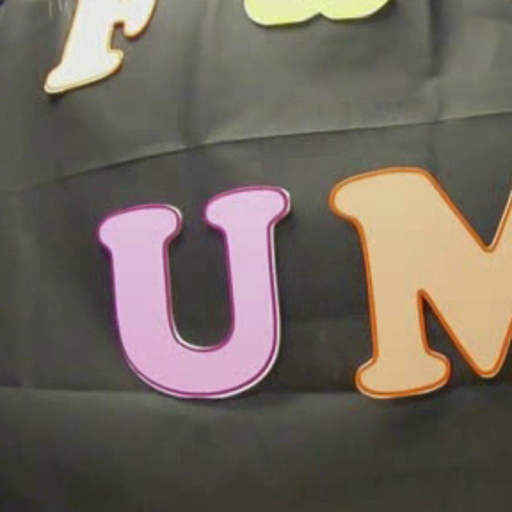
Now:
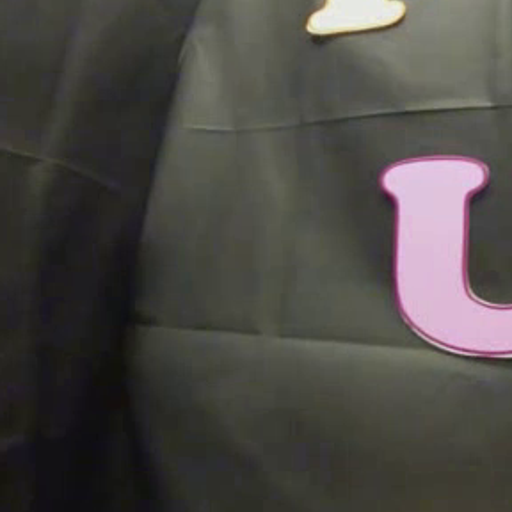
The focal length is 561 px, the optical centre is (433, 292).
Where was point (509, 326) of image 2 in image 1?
[213, 367]
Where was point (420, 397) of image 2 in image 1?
[153, 439]
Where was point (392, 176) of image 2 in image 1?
[105, 229]
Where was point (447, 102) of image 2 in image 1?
[148, 149]
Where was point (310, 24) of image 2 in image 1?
[47, 82]
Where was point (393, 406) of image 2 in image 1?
[125, 450]
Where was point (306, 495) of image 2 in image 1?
out of view
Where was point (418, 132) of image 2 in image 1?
[127, 182]
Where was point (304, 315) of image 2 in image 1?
[50, 369]
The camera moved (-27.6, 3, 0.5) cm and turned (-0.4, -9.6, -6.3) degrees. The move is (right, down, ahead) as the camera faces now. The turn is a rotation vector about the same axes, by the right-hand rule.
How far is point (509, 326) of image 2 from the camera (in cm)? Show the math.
Same point in image 1: (213, 367)
Lens distortion: too large to triangulate
Depth ~ 70.4 cm
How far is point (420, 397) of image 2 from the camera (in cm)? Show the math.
Same point in image 1: (153, 439)
Lens distortion: too large to triangulate
Depth ~ 71.0 cm
